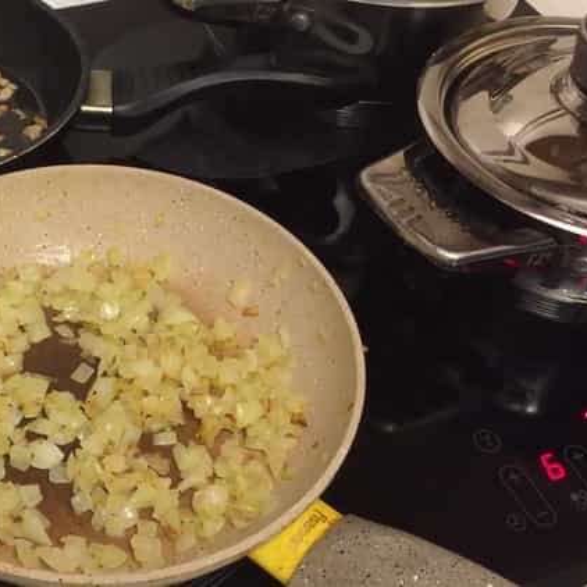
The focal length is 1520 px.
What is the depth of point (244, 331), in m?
0.787
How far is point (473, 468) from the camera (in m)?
0.721
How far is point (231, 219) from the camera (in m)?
0.792
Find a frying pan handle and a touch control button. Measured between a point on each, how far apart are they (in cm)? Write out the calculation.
Frying pan handle: pixel (195, 84), depth ~ 82.3 cm
Touch control button: pixel (527, 495), depth ~ 70.8 cm
Difference in the image plane ~ 25.6 cm
Depth difference = 82.3 - 70.8 = 11.5 cm
Straight-line distance = sqrt(difference in the image plane**2 + depth difference**2) = sqrt(25.6**2 + 11.5**2) = 28.1 cm
